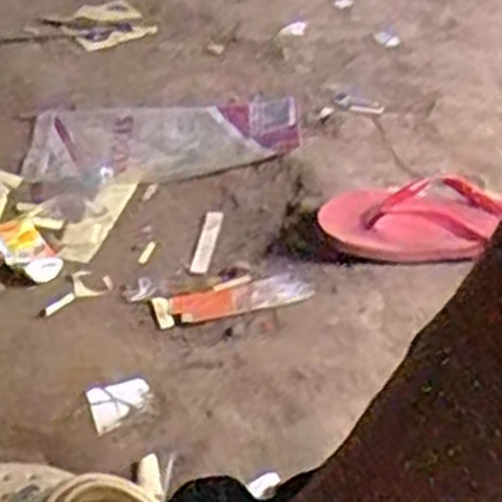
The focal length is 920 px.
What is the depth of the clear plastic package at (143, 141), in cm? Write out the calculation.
Opposite edges: (27, 150), (300, 136)
Real size ≈ 37.2 cm
Size in pixels = √((300 − 27)² + (150 − 136)²) = 273 px
Depth = focal length × real size ÷ size in pixels = 920 × 37.2 ÷ 273 = 125.4 cm
